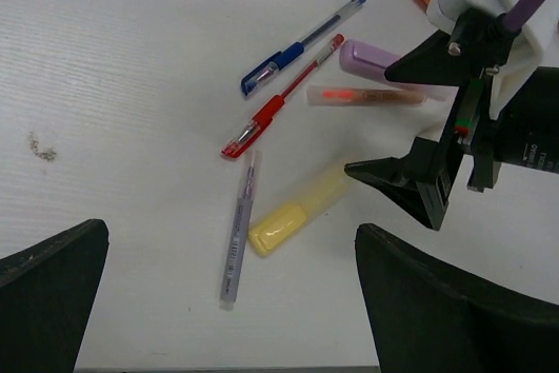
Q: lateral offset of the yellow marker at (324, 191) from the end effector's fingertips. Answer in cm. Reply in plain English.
Looks like 6.9 centimetres right.
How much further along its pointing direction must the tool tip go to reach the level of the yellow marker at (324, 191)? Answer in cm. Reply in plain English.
Still 12.2 centimetres.
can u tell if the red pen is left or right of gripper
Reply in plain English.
I'm going with right.
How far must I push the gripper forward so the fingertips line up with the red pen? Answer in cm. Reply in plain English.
It's 15.6 centimetres.
